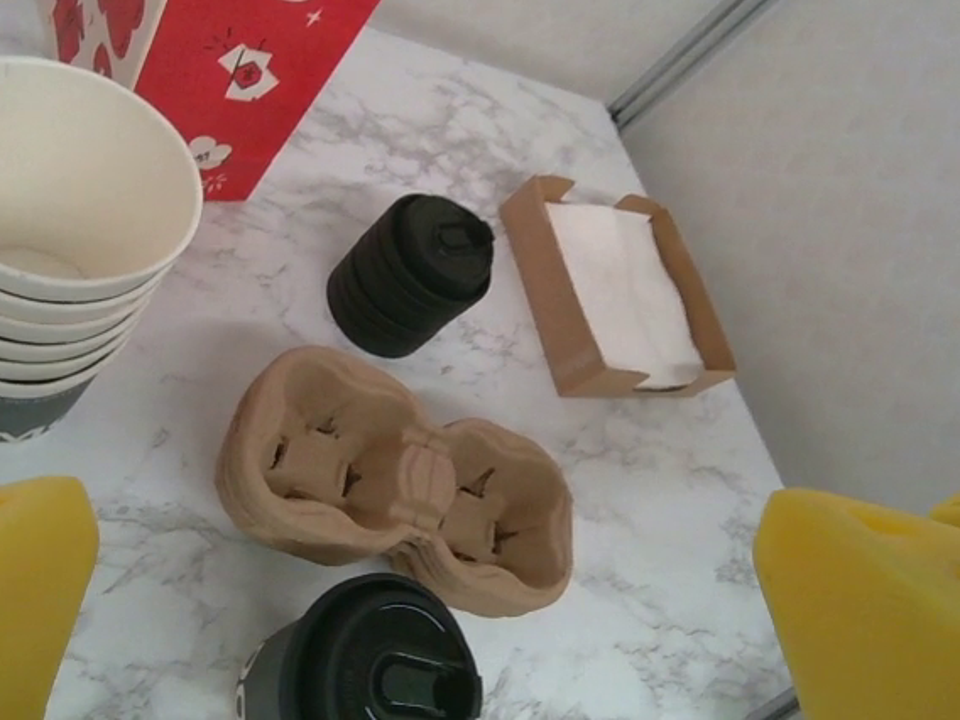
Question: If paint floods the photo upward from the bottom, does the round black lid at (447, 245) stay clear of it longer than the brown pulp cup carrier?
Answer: yes

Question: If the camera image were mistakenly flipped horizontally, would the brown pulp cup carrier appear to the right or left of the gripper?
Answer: right

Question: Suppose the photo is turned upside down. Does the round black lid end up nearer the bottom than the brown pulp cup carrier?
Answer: yes

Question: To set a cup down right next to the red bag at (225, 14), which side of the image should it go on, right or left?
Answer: left

